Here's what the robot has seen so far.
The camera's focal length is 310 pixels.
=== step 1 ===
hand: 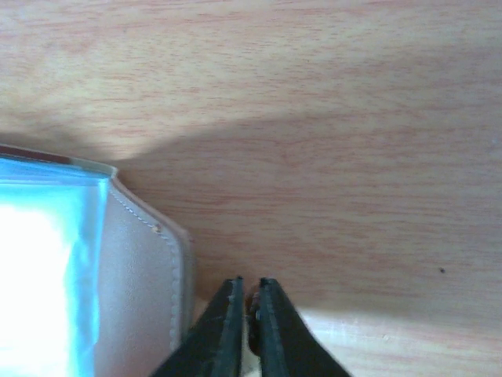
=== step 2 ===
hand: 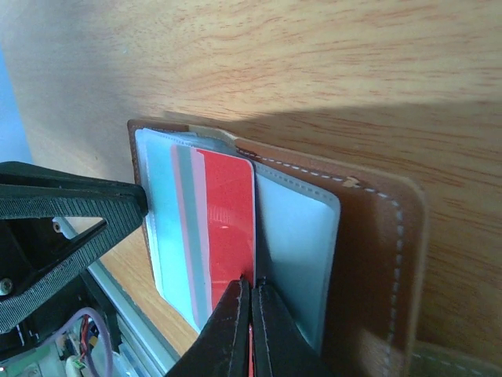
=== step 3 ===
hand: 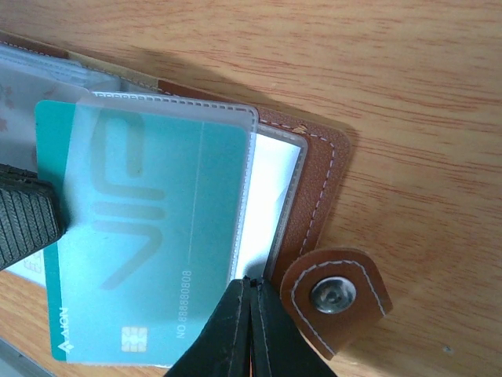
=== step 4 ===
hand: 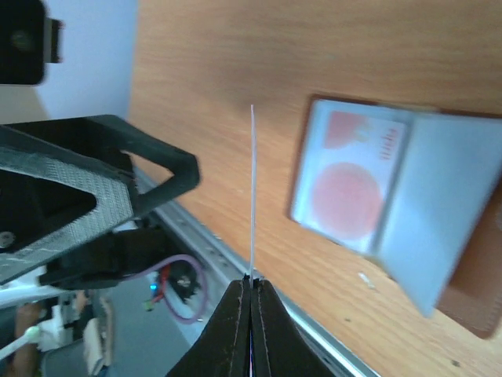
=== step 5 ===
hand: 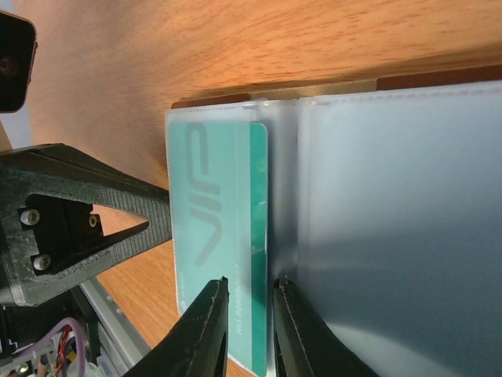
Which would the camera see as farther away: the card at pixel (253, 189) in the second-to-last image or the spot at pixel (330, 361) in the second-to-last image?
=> The card at pixel (253, 189) in the second-to-last image
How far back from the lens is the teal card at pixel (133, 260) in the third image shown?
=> 0.094 meters
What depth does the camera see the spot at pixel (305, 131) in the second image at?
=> 0.086 meters
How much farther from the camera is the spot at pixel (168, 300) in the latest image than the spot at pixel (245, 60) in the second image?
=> 0.089 meters
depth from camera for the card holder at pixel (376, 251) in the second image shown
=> 0.071 meters
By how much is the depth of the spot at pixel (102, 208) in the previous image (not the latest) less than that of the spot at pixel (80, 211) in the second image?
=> 0.021 meters
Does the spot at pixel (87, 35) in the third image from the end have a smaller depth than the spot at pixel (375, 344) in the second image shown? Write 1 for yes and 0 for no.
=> 0
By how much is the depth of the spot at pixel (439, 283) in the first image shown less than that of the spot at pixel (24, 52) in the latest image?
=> 0.034 meters
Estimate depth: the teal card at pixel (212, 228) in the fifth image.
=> 0.110 meters
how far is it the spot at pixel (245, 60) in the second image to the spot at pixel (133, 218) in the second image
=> 0.090 meters
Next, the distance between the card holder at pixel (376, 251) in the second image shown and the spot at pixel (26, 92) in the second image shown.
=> 0.472 meters
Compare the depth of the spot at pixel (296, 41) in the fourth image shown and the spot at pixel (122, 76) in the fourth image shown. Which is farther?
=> The spot at pixel (122, 76) in the fourth image shown
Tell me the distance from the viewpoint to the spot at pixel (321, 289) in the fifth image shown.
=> 0.088 meters
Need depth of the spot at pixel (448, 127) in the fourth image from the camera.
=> 0.159 meters
